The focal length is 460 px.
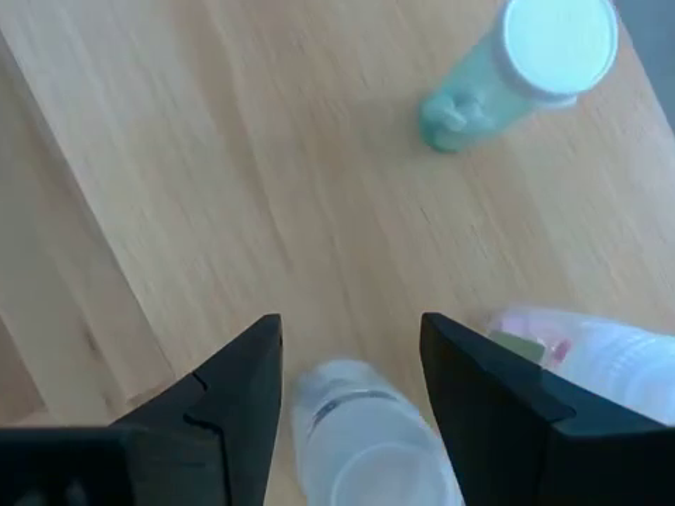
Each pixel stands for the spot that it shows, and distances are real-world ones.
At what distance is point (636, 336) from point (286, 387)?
0.321 feet

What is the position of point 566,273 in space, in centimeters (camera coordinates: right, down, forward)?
(8.1, 0.7, 16.4)

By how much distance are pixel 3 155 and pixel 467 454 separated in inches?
12.15

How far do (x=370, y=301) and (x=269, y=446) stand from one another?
7.5cm

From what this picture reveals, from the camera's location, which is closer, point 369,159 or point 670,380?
point 670,380

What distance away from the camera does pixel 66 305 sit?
271 millimetres

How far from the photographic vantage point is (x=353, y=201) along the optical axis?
15.4cm

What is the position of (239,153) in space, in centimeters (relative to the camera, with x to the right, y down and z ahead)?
(-3.2, -3.2, 14.8)

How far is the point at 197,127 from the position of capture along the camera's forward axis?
0.145 metres

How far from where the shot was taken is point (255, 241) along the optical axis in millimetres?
148

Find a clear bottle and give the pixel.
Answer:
[366, 439]

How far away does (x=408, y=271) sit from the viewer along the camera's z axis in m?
0.157

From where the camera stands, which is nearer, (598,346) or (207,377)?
(207,377)

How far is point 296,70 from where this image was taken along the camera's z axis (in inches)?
5.99

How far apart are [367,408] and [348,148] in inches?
3.49

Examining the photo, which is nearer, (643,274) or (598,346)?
(598,346)

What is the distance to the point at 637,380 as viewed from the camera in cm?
10.2

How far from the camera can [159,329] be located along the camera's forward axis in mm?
141
